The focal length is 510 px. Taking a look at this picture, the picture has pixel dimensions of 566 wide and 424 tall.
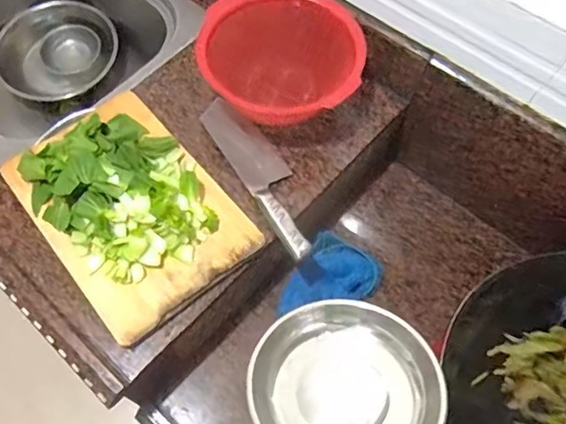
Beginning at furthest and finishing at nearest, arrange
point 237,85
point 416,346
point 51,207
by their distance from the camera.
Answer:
1. point 237,85
2. point 51,207
3. point 416,346

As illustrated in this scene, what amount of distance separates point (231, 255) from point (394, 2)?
0.39 meters

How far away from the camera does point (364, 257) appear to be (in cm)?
76.5

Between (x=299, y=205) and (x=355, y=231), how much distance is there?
15.7 cm

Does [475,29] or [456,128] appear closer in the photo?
[475,29]

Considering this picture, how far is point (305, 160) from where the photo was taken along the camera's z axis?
712mm

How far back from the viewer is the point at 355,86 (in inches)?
25.69

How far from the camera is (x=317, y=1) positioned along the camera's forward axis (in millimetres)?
720

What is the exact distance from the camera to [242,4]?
0.69 meters

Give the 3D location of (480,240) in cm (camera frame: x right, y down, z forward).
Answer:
(29.7, 4.5, 81.5)

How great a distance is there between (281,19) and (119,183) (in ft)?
1.05

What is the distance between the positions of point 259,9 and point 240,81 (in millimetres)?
98

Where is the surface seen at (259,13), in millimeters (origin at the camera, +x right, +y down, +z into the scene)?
(-33, -269, 697)

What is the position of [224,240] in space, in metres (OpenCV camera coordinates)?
(-0.074, 0.035, 0.629)

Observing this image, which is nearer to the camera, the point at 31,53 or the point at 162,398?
the point at 162,398

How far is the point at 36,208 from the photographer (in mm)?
624

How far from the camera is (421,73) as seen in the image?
71.7 centimetres

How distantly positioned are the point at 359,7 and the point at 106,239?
46.2 cm

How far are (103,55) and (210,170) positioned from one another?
437 mm

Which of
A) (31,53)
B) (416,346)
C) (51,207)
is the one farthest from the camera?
(31,53)

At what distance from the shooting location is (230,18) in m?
0.69

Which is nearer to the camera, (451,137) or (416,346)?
(416,346)

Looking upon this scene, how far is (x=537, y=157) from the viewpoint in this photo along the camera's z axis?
0.69 metres
